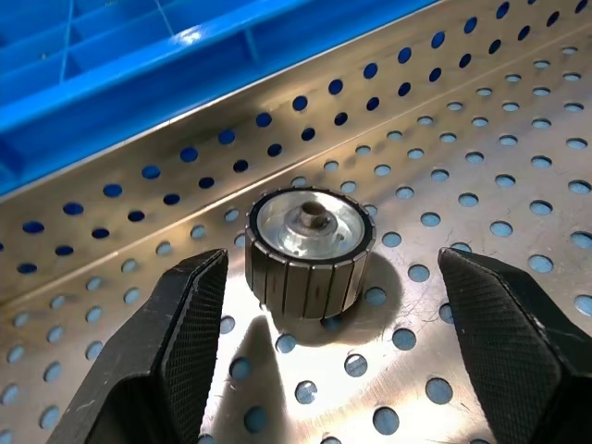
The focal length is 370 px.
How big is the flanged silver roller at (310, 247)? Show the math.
Physical size ≈ 4.3 cm
Opposite edges: (308, 317), (312, 187)
Apparent size = √((312 - 308)² + (317 - 187)²) = 130 px
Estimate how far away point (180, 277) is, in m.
0.080
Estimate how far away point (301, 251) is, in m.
0.107
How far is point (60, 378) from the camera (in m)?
0.121
